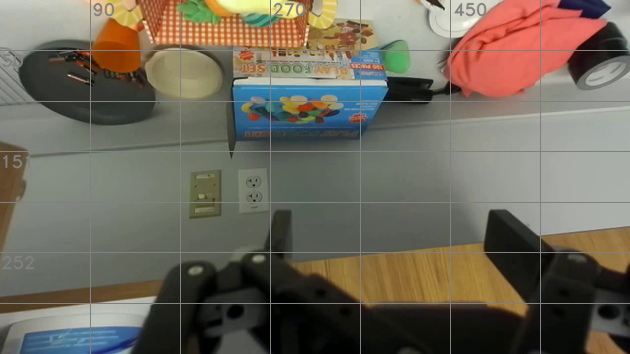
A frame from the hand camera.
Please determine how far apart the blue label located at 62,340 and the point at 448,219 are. My estimate is 742mm.
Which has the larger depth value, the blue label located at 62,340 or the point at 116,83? The point at 116,83 is more distant.
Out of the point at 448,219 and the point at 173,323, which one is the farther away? Probably the point at 448,219.
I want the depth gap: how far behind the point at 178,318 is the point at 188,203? Close to 734mm.
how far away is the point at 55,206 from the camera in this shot Around 808mm.
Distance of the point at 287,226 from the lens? Roughly 140mm.
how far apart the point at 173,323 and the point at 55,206 approx 906mm
